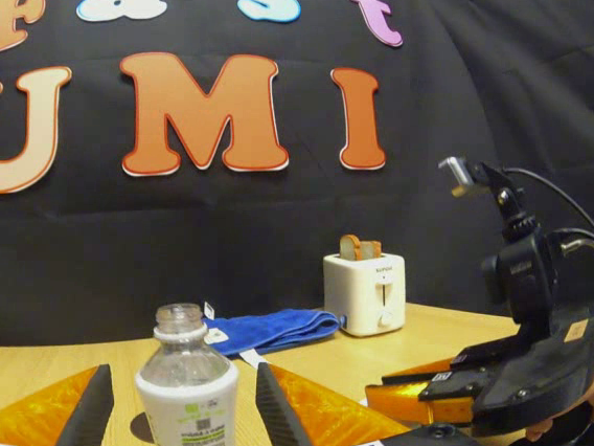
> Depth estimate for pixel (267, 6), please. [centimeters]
75.2
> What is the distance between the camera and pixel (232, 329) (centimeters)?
61.2
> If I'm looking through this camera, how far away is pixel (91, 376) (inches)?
4.1
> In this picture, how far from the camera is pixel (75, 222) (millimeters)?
541
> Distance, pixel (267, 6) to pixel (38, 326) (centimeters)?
107.9
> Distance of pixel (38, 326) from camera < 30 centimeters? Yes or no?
no
